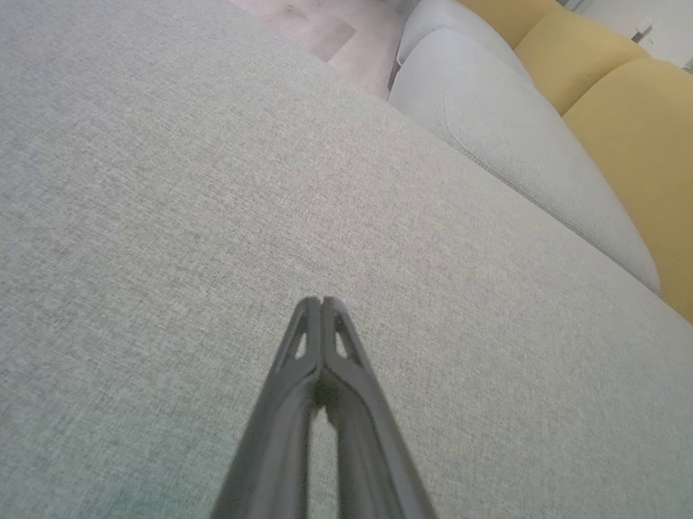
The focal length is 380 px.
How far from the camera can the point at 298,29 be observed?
1.640 m

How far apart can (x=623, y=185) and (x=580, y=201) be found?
0.492m

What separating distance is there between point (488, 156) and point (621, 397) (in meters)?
0.450

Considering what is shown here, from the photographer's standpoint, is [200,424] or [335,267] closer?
[200,424]

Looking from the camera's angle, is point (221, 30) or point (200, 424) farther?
point (221, 30)

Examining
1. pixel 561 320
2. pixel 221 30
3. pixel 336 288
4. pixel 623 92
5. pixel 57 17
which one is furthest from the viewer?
pixel 623 92

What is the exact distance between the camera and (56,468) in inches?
3.93

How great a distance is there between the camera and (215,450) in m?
0.124

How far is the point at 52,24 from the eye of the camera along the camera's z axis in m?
0.207

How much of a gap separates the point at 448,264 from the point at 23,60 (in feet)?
0.850

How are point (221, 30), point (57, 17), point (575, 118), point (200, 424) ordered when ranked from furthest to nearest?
point (575, 118), point (221, 30), point (57, 17), point (200, 424)

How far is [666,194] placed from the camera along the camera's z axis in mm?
916

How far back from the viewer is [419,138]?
15.02 inches

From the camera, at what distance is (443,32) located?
136.1 centimetres

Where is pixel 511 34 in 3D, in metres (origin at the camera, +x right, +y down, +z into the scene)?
(1.020, -1.396, 2.458)

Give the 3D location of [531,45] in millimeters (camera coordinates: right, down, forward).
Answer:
(1044, -1215, 2252)

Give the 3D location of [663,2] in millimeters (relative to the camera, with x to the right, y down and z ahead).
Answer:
(1558, -1265, 1933)

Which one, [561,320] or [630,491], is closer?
[630,491]

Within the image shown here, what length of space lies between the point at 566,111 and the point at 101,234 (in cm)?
185.8

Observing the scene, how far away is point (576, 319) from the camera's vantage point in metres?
0.293

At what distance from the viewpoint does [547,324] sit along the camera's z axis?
0.267 meters

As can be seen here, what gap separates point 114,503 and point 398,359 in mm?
126

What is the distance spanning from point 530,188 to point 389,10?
121.52 inches
